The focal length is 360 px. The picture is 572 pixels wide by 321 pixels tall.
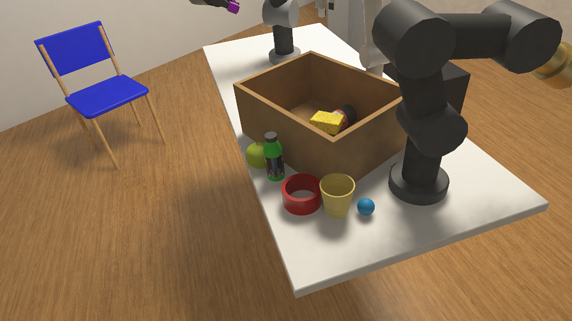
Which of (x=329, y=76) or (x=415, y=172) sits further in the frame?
(x=329, y=76)

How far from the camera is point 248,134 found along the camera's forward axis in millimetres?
1092

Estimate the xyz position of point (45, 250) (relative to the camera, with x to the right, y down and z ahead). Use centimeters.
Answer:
(-134.9, 50.6, 200.1)

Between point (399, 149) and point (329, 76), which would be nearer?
point (399, 149)

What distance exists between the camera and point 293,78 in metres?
1.140

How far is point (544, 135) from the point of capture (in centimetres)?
238.5

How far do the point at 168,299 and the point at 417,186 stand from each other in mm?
1370

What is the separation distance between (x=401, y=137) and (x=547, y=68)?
0.347 meters

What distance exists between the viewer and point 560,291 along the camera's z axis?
5.136ft

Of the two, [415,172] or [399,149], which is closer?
[415,172]

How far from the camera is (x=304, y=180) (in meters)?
0.880

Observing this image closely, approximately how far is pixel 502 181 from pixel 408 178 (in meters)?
0.244

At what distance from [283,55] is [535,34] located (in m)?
0.971

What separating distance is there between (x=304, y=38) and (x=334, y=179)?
1056 mm

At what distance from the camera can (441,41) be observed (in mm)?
583

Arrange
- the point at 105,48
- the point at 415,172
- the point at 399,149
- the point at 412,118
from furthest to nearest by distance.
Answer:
the point at 105,48 → the point at 399,149 → the point at 415,172 → the point at 412,118

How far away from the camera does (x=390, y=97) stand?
0.960 meters

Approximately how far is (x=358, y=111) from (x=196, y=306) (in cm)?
119.3

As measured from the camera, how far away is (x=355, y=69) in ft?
3.344

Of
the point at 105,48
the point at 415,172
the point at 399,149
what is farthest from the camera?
the point at 105,48

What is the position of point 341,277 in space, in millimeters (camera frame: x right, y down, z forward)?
(110, 234, 714)

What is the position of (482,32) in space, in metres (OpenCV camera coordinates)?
(0.343, -0.223, 0.622)

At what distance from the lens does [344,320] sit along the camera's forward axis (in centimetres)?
155.2
